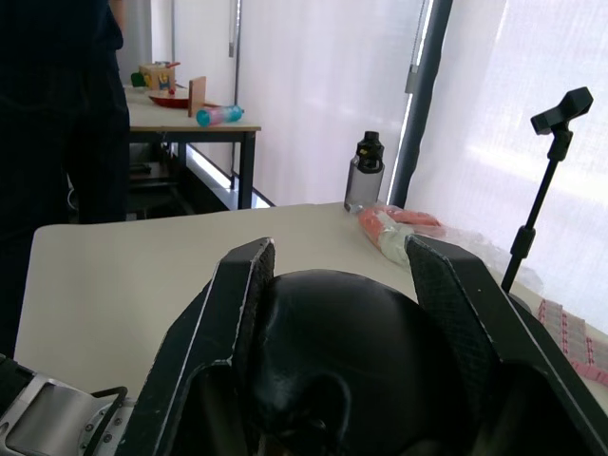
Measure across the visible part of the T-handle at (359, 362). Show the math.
Actual size ≈ 3.8 cm
Edges: (250, 362), (454, 362)
Size in the image = 454 - 250 = 204 px
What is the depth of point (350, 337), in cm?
6.6
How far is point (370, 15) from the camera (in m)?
1.182
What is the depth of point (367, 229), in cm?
81.4
